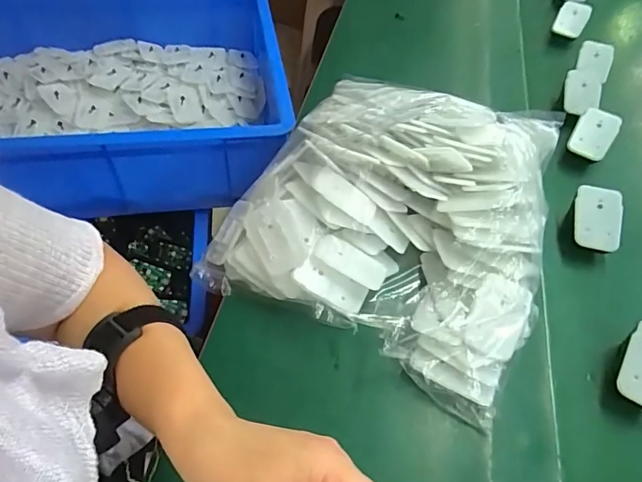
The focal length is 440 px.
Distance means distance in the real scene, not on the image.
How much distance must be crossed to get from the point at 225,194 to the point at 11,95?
0.353m

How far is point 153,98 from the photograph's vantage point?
0.661 m

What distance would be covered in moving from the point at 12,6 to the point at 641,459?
3.125 feet

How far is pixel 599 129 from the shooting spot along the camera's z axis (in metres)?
0.519

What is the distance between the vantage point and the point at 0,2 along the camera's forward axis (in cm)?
65.5

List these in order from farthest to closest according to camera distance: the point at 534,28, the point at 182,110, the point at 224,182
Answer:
the point at 534,28
the point at 182,110
the point at 224,182

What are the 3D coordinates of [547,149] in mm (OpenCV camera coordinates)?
(243, -98, 482)

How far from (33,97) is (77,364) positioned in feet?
1.870

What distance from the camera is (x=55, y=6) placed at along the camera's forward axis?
68.4 centimetres

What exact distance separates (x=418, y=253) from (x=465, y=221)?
57 millimetres

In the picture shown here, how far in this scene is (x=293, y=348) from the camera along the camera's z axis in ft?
1.271

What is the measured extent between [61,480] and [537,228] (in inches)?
15.72

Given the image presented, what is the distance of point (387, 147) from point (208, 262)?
8.51 inches

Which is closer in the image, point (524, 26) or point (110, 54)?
point (110, 54)

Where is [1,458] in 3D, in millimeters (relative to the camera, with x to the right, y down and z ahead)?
(-130, 89, 174)

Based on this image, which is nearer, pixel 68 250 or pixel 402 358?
pixel 68 250

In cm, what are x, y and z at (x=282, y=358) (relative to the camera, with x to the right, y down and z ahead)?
(-3.5, 10.5, 39.1)

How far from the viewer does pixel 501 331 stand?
0.361 m

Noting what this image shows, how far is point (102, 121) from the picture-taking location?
2.109ft

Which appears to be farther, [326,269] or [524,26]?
[524,26]

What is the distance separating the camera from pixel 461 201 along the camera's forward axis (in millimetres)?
432

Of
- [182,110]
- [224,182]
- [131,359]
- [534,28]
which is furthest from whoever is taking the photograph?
[534,28]

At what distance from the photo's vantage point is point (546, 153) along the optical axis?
481 millimetres
